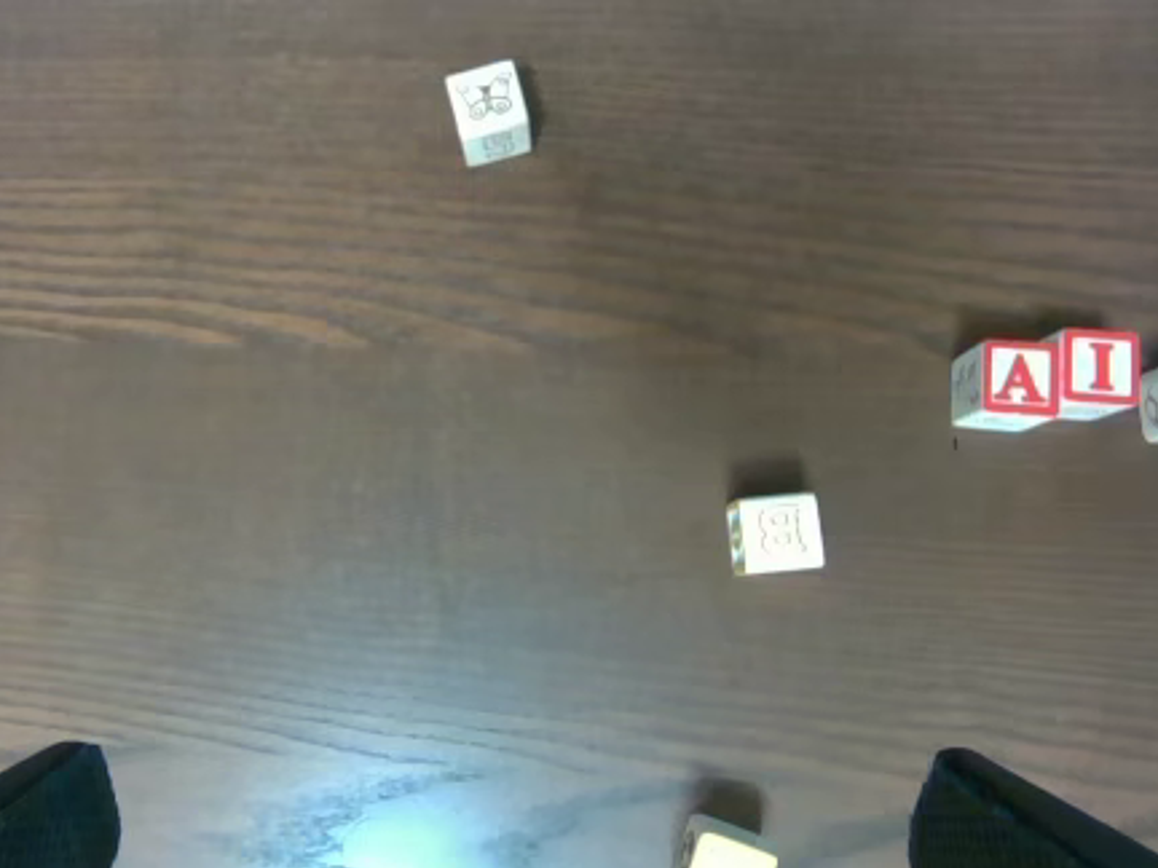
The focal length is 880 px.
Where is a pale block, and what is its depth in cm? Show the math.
Location: (776, 521)
Endpoints: (729, 538), (819, 530)
Apparent size = √((819 − 729)² + (538 − 530)²) = 90 px
Real size ≈ 3.5 cm
Distance = focal length × real size / apparent size = 880 × 3.5 / 90 = 34.2 cm
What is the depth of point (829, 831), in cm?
35.4
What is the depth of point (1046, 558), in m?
0.361
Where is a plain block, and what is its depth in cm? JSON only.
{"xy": [727, 866], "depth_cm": 32.8}
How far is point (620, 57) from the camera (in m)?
0.402
